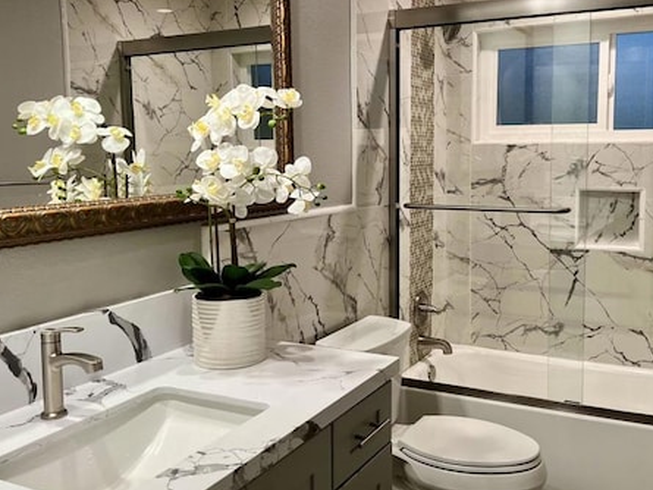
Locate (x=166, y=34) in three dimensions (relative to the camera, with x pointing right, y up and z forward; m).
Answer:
(-0.42, 0.55, 1.77)

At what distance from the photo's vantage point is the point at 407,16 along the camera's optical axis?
2.86 m

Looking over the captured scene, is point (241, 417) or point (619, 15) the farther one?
point (619, 15)

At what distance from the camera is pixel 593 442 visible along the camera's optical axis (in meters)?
2.52

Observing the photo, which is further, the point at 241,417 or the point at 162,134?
the point at 162,134

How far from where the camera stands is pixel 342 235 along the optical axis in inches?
102

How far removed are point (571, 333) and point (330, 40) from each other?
1630 mm

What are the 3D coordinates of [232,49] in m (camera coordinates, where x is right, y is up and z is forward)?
(-0.28, 0.58, 1.99)

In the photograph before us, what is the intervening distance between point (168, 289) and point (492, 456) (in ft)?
3.79

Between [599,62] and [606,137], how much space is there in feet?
1.18

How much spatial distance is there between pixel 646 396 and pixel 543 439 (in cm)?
78

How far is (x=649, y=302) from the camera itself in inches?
125

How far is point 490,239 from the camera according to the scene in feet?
10.3

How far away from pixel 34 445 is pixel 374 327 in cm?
147

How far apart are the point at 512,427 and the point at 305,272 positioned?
41.7 inches

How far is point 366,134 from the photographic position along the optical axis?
2780mm

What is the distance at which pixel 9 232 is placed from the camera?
4.60 ft

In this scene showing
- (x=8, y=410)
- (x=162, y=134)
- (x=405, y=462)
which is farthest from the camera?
(x=405, y=462)

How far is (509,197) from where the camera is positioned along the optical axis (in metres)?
3.08

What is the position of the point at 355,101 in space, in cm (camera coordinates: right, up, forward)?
(12, 57, 267)

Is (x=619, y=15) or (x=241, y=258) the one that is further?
(x=619, y=15)

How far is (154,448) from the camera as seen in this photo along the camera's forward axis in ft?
4.92

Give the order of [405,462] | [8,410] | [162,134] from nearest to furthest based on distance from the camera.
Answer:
[8,410]
[162,134]
[405,462]
